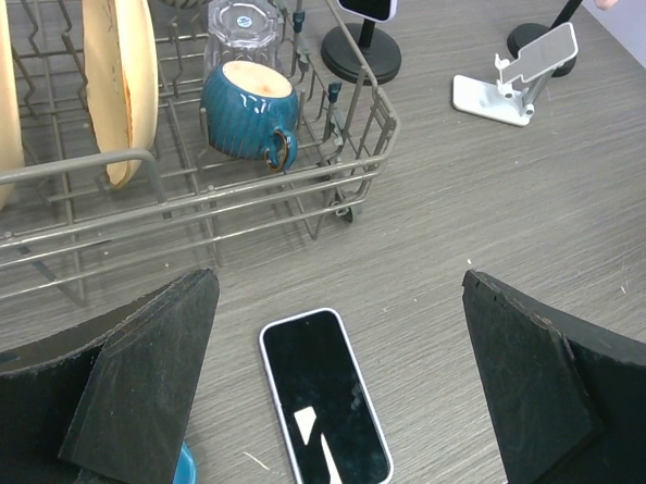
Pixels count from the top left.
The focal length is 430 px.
If the robot shifts sideways to the camera's right, does it go toward or away from the blue plate @ column 187, row 462?
=> Away from.
If I poke the blue plate @ column 187, row 462 on its right side, will it slide toward the centre of the photo?
=> No.
